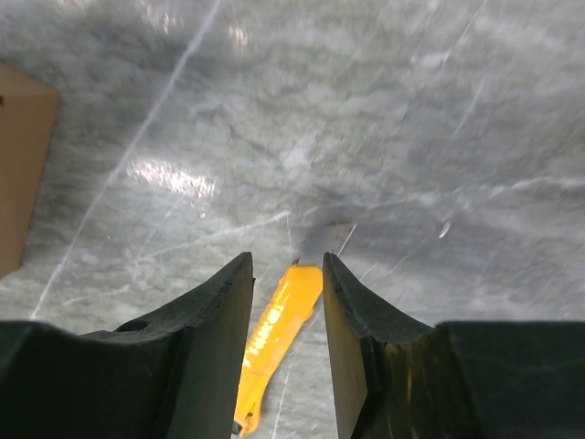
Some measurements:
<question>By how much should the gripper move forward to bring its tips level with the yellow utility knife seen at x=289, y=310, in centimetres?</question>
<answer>about 0.6cm</answer>
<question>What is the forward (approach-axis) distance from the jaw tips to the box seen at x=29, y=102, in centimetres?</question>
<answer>about 5.8cm</answer>
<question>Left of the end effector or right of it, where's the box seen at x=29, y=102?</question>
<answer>left</answer>
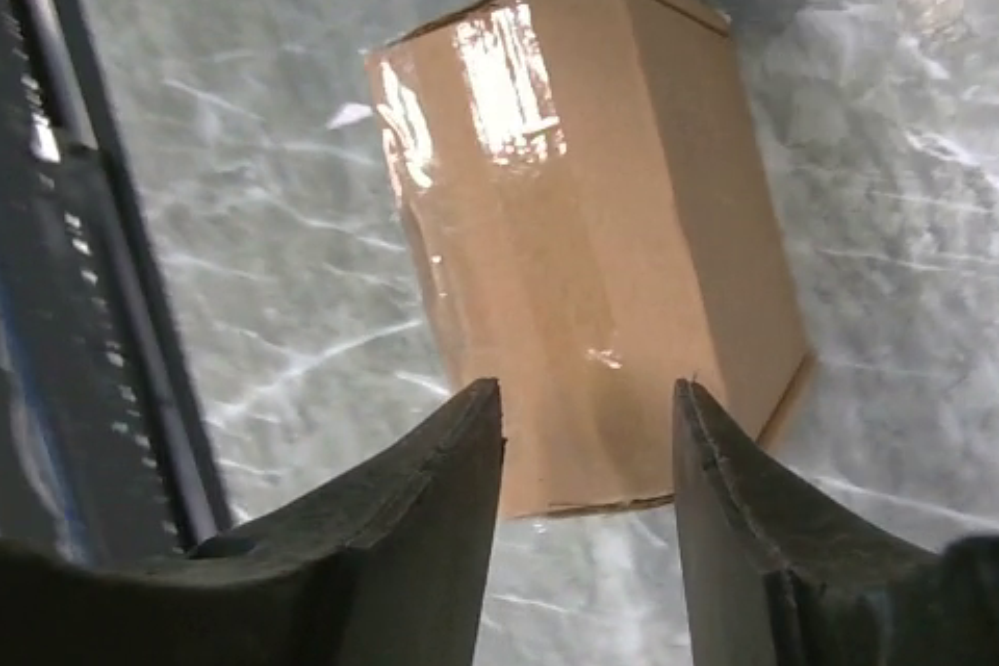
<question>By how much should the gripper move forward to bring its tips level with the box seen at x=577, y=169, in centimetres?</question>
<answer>about 4.5cm</answer>
